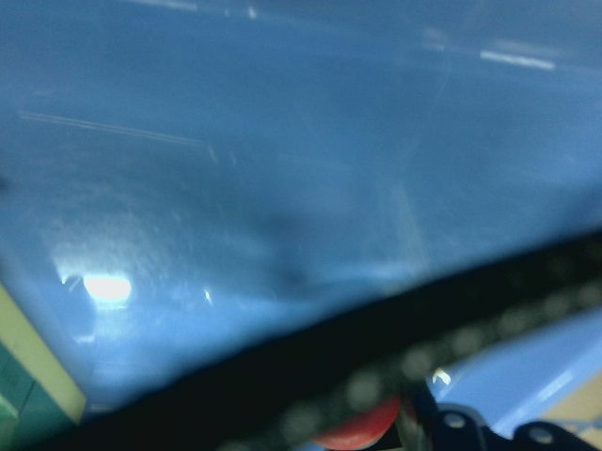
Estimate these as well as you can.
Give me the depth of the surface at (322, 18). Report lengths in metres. approx. 0.120 metres
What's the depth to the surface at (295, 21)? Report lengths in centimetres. approx. 12.0 centimetres
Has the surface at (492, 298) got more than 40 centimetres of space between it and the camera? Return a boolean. false
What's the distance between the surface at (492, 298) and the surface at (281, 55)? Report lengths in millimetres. approx. 111 millimetres
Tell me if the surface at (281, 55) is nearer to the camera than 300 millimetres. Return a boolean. true
